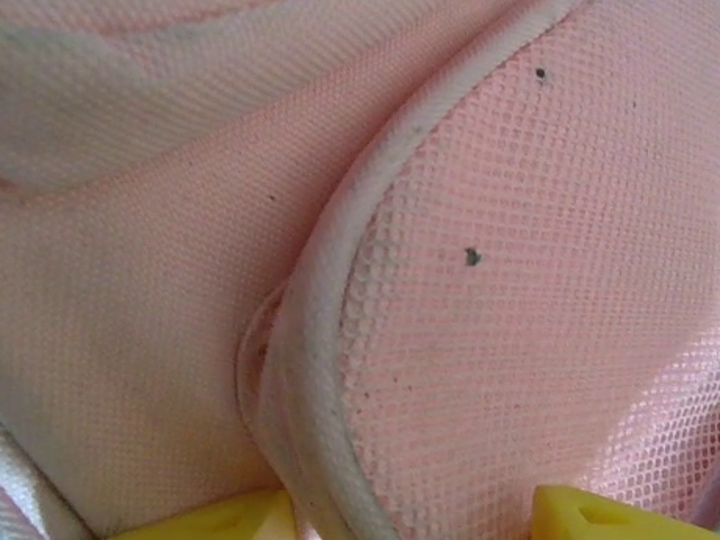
Question: Looking at this photo, is point (423, 467) farther from the camera than point (526, 49)? Format: JSON
Answer: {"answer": false}

Question: Depth check: which is nearer the camera, point (58, 204) or point (583, 395)? Format: JSON
Answer: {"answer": "point (58, 204)"}

Question: Depth of point (382, 122) from the viewer? I need it in inches. Format: JSON
Answer: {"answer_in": 3.6}

Question: Camera distance of point (406, 229)? I need it in inches. Format: JSON
Answer: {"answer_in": 3.1}

Question: Looking at this photo, what's the depth of point (276, 104)? I need it in inches. Format: JSON
Answer: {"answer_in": 3.2}

Question: Calculate the distance from point (583, 395) to point (406, 229). I need it in inches. Format: JSON
Answer: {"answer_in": 1.6}

